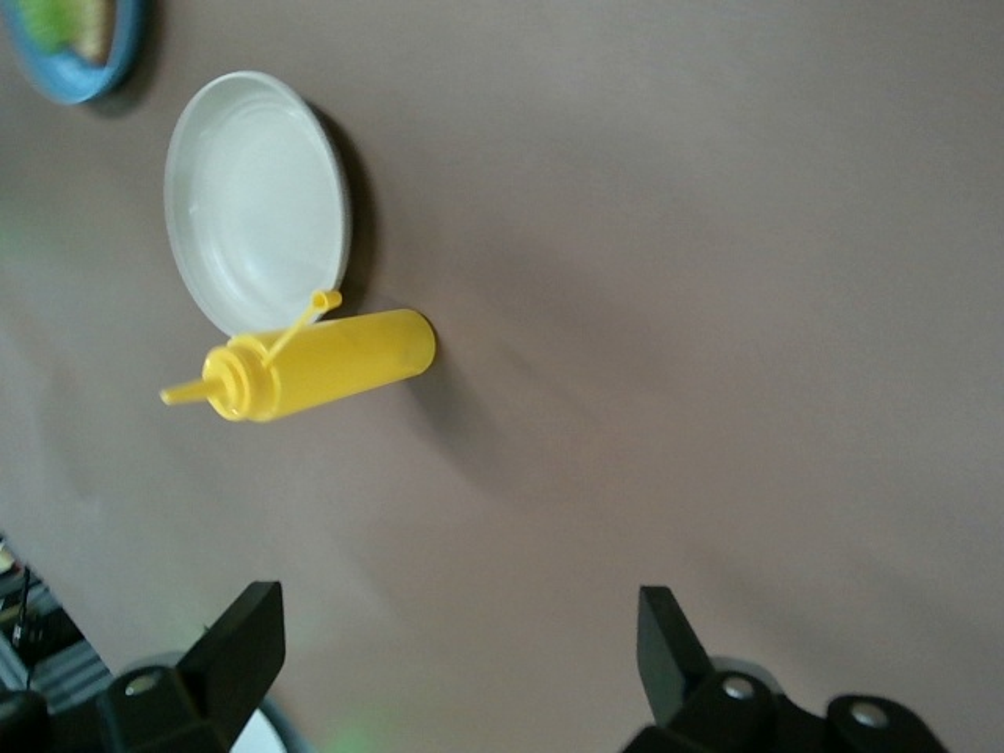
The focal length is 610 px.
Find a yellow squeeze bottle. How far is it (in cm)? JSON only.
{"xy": [262, 377], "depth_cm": 29.9}
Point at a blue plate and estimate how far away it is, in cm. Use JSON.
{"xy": [68, 79], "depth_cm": 55.9}
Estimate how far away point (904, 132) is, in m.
0.26
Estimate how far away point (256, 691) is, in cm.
13.3
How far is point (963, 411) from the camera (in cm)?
27.2
